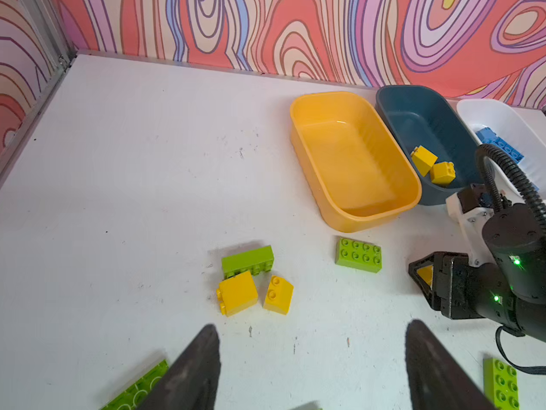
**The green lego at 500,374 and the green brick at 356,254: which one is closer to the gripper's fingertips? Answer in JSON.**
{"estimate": "green brick"}

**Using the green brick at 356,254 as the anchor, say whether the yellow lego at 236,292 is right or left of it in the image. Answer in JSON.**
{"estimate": "left"}

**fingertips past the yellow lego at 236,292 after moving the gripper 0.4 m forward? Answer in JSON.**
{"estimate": true}

